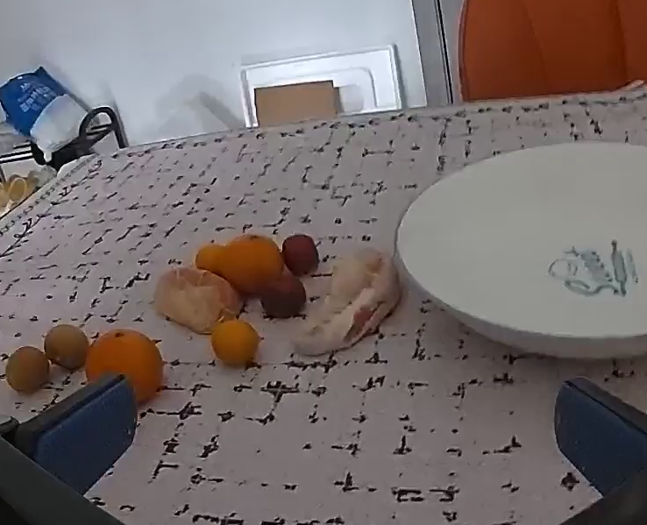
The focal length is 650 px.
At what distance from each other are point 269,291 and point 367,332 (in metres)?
0.065

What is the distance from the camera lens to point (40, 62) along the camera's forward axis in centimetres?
203.5

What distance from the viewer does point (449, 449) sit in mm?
263

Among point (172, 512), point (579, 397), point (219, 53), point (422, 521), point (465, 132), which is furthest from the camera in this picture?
point (219, 53)

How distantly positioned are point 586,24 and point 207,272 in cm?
66.1

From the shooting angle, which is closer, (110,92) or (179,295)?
(179,295)

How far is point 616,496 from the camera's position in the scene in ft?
0.226

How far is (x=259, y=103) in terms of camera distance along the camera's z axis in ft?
6.254

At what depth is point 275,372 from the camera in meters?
0.331

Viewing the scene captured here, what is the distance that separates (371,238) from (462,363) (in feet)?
0.456

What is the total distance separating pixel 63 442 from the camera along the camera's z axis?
10.1 centimetres

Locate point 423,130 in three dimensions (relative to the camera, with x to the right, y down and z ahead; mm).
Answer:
(91, -121, 589)

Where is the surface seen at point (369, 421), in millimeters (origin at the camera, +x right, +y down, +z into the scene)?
(20, 71, 287)

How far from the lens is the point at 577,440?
115 mm

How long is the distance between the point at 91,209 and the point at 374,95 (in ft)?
4.565

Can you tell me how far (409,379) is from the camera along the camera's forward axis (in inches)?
11.96

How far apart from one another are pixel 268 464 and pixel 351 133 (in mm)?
397

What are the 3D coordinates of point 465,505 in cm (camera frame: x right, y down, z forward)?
(5.3, 9.3, 23.5)

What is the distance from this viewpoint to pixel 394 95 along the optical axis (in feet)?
6.021

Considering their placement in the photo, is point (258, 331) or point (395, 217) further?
point (395, 217)

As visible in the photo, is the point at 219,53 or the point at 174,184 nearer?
the point at 174,184

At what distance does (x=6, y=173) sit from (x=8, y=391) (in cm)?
201.4

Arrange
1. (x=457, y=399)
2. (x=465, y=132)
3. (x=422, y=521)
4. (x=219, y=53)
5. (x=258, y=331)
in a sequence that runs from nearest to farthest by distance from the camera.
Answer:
(x=422, y=521)
(x=457, y=399)
(x=258, y=331)
(x=465, y=132)
(x=219, y=53)
